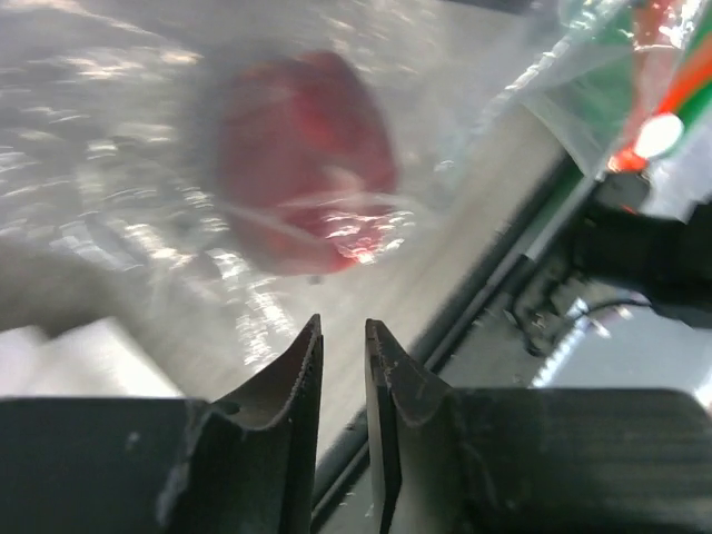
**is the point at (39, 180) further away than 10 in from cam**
No

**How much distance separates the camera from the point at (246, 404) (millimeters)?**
It's about 75 mm away.

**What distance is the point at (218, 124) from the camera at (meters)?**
Roughly 0.196 m.

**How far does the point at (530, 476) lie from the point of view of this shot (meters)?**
It's 0.030 m away.

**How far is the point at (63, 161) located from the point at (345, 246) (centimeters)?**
The distance is about 13.3 cm.

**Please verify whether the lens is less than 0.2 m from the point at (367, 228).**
No

